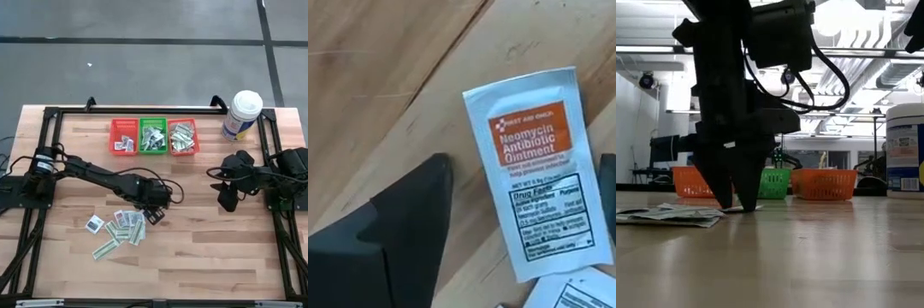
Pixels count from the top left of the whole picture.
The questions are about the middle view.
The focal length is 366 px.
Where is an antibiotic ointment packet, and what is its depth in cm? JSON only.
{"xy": [540, 172], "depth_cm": 9.0}
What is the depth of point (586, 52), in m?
0.085
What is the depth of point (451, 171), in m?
0.092
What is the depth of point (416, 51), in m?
0.084
